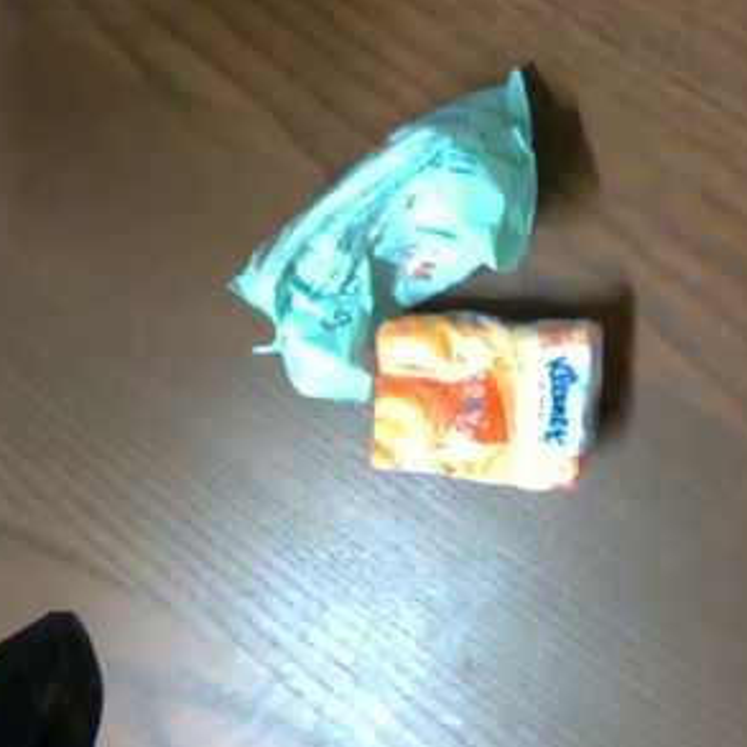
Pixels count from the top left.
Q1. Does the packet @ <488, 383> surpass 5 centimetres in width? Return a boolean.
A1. true

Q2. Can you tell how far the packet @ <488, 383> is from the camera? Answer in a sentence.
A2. The estimated depth of the packet @ <488, 383> from the camera is 26.5 centimetres.

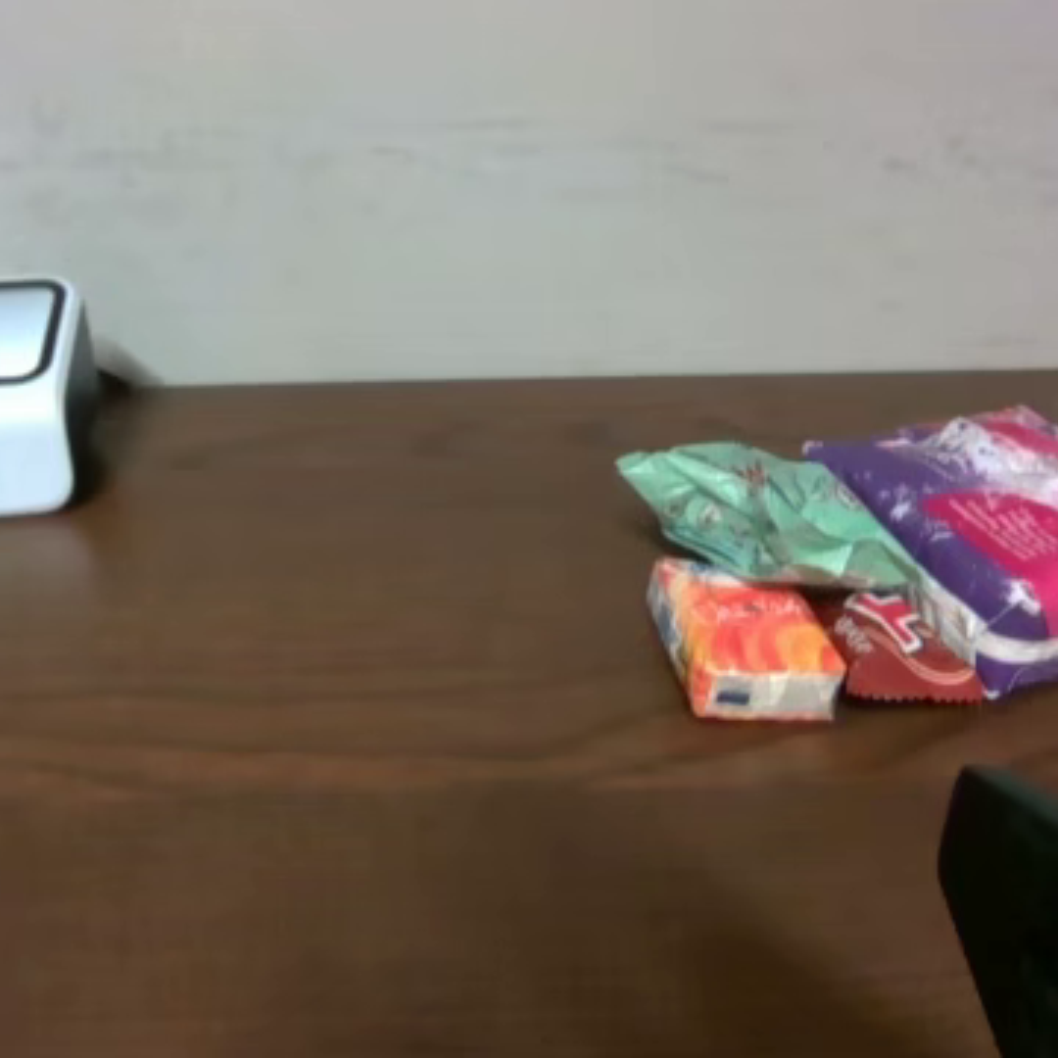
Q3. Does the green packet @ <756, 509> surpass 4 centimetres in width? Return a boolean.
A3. true

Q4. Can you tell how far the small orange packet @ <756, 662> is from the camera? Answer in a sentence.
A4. The estimated depth of the small orange packet @ <756, 662> from the camera is 33.4 centimetres.

